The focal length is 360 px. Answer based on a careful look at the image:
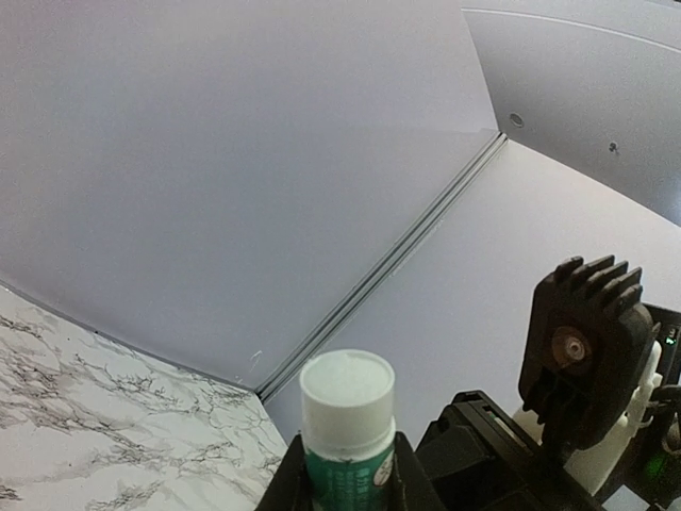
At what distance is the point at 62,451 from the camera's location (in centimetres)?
27.2

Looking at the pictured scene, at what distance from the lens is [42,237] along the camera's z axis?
1.312 ft

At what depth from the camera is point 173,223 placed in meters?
0.53

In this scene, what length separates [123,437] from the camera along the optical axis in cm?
37.4

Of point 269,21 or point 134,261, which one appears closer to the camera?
point 269,21

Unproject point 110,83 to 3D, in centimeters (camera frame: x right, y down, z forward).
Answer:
(-31.9, -24.1, 36.9)

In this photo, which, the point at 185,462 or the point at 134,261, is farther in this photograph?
the point at 134,261

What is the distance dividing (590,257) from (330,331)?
0.63m

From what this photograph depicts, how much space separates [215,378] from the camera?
0.72m

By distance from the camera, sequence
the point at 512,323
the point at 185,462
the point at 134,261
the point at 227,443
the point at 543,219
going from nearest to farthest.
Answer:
the point at 185,462
the point at 134,261
the point at 227,443
the point at 512,323
the point at 543,219

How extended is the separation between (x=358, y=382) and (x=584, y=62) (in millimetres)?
2121

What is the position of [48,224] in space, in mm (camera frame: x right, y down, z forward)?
(-438, -57, 399)

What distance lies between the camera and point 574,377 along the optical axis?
8.4 centimetres

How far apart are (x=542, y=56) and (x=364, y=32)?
1.70 metres

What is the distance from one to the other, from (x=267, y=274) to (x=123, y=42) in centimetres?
49.0

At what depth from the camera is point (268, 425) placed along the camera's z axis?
2.364 ft

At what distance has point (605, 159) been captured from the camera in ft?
5.79
